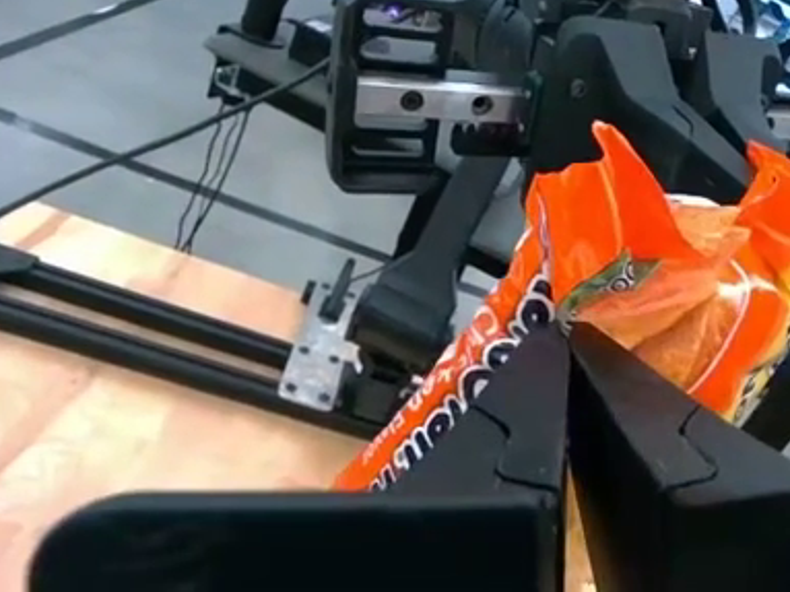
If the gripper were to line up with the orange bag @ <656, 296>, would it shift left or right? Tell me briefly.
From what I can see, right.

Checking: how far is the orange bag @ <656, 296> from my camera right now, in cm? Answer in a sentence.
It's roughly 10.4 centimeters from the lens.

